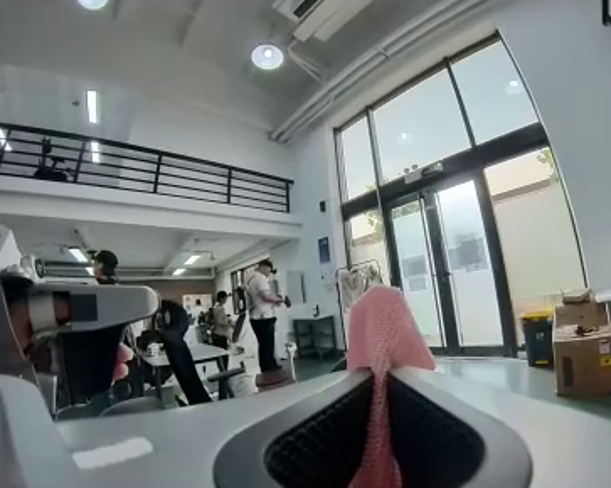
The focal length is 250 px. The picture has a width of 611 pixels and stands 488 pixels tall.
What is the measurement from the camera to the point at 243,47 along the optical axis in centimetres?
413.2

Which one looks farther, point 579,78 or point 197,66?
point 197,66

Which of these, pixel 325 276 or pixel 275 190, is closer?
pixel 325 276

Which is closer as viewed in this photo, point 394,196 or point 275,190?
point 394,196

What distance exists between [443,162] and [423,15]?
6.883ft

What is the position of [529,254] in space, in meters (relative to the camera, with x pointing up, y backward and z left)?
(-0.117, -2.012, -2.316)

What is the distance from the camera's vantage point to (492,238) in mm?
2352

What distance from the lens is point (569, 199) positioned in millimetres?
1546

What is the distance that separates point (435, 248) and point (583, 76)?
2677 millimetres

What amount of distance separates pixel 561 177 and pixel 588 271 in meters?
0.993

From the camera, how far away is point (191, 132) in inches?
175.65

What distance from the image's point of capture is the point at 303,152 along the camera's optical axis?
5167 mm

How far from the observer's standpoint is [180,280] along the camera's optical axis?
21.486 ft

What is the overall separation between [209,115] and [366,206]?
3427 mm

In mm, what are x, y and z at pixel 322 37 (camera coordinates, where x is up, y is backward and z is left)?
(3155, -3384, -65)

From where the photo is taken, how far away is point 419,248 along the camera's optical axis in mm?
3181

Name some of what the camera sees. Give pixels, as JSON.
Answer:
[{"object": "cloth", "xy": [381, 386]}]

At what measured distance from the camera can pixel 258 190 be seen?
495.1cm
